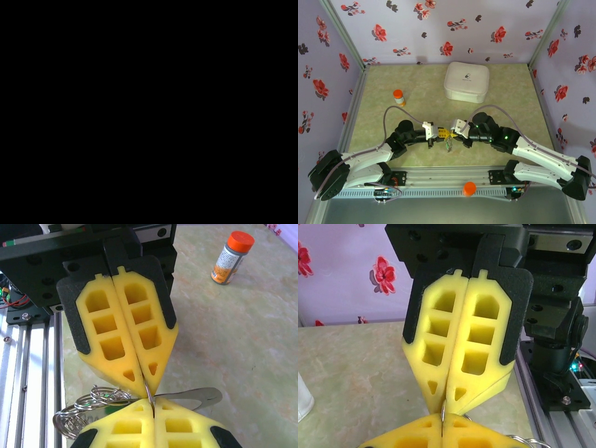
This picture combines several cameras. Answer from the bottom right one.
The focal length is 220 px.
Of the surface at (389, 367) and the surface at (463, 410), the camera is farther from the surface at (389, 367).
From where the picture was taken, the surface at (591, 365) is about 42.2 centimetres away.
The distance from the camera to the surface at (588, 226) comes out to 10.3 centimetres.
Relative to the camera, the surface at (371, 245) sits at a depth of 64.7 centimetres.
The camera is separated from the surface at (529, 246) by 11.8 centimetres.
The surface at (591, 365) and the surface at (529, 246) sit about 39.7 centimetres from each other.
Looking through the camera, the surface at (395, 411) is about 36.4 centimetres away.
